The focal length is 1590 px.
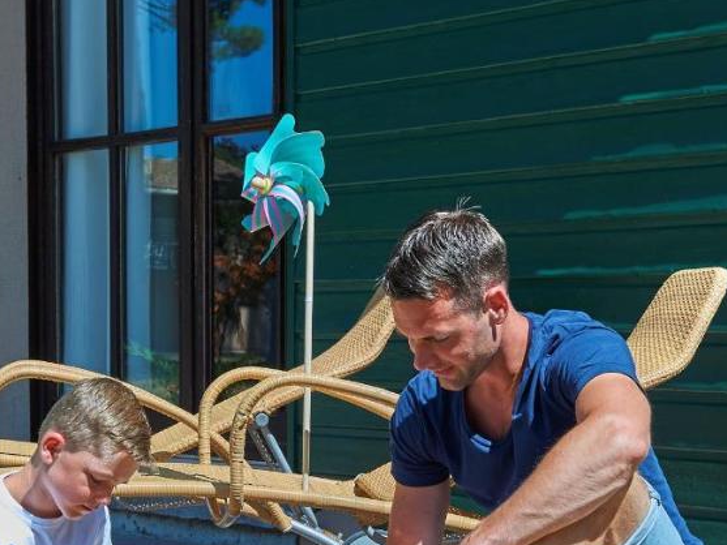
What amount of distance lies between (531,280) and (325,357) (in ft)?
2.31

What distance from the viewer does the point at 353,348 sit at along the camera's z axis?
507cm

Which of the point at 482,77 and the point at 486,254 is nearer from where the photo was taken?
the point at 486,254

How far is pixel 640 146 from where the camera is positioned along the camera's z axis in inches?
189

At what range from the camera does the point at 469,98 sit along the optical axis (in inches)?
210

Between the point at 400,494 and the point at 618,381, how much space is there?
1.80 ft

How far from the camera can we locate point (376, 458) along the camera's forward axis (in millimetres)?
5630

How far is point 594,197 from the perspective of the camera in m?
4.92

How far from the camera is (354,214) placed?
573cm

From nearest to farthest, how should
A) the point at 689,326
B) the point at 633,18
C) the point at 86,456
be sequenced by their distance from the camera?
the point at 86,456 < the point at 689,326 < the point at 633,18

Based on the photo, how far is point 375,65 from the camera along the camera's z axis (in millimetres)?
5689

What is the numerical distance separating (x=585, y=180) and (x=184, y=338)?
2223 mm

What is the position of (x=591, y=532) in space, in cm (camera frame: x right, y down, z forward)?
(40, 45, 276)

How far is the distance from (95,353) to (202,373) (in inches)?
32.9

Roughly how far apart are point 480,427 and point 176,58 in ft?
13.1

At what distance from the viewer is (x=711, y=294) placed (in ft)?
13.4

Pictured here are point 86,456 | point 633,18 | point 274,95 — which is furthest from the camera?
point 274,95

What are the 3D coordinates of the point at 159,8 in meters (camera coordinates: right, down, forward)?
(-0.88, -1.14, 6.89)

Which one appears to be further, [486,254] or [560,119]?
[560,119]

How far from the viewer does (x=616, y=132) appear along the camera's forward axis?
191 inches

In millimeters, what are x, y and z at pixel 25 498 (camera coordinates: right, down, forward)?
(-638, 427, 2956)

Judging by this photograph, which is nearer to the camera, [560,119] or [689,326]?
[689,326]

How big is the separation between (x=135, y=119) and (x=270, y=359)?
1.39 metres
